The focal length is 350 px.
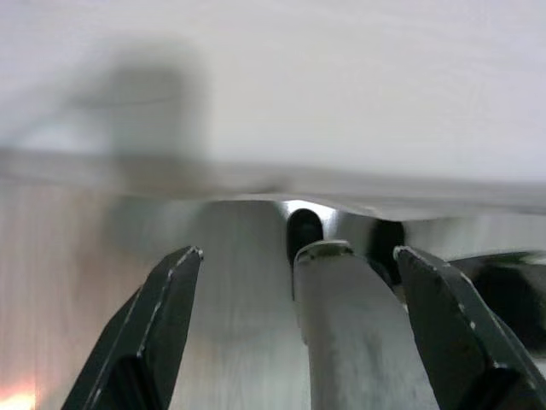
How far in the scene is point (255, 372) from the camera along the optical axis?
2.131 ft

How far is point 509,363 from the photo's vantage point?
6.5cm

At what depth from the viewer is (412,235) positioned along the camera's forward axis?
2.178 ft

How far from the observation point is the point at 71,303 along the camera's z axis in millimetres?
630

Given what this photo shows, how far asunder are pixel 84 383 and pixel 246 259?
584mm

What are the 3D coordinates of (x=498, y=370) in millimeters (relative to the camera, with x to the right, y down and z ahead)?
(42, 31, 65)

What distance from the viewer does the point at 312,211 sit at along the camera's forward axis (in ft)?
2.154

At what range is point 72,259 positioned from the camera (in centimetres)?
62.6

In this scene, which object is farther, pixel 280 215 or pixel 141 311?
pixel 280 215

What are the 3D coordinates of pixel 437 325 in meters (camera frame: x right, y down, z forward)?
(0.040, 0.030, 0.085)

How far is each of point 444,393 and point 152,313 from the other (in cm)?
7.0

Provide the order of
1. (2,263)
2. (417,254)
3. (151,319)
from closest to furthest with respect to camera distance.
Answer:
(151,319), (417,254), (2,263)

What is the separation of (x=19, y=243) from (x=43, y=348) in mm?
202

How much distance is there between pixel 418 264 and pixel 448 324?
0.022m

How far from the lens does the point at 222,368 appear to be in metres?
0.642

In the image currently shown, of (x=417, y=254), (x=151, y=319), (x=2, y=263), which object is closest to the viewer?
(x=151, y=319)

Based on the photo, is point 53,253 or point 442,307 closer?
point 442,307

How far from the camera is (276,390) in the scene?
65.9 centimetres

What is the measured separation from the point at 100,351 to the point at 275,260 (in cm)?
59.9

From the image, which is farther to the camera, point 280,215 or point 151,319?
point 280,215

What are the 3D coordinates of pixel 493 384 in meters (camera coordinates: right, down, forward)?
(0.042, 0.035, 0.067)

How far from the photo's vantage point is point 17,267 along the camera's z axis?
2.024ft

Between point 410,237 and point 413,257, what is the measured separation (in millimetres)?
603
